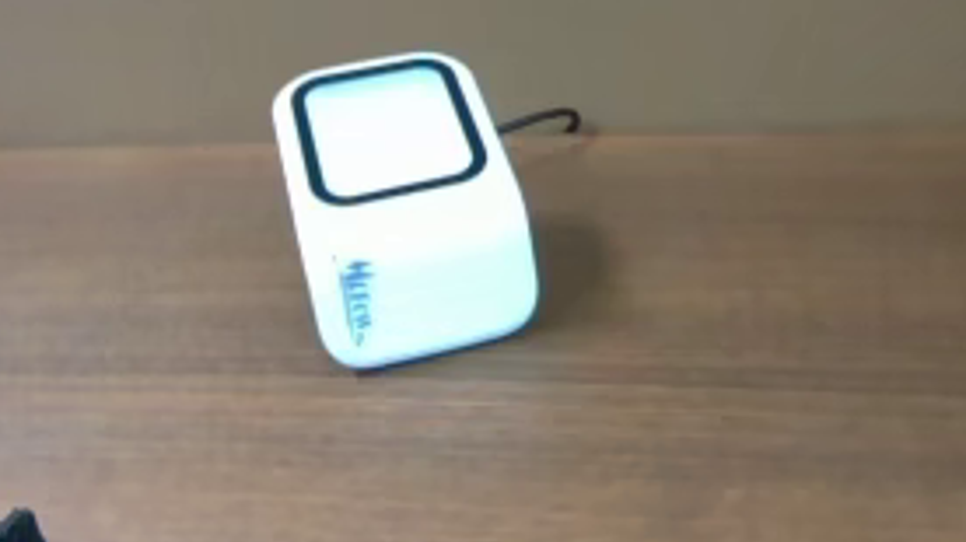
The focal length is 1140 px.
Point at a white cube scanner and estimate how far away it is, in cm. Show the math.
Pixel: (411, 218)
Opposite edges: (295, 229), (514, 185)
Apparent size = √((514 − 295)² + (229 − 185)²) = 223 px
Physical size ≈ 8.6 cm
Distance = focal length × physical size ÷ apparent size = 1140 × 8.6 ÷ 223 = 44.0 cm
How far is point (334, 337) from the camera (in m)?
0.44
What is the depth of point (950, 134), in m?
0.60
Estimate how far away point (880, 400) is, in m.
0.41
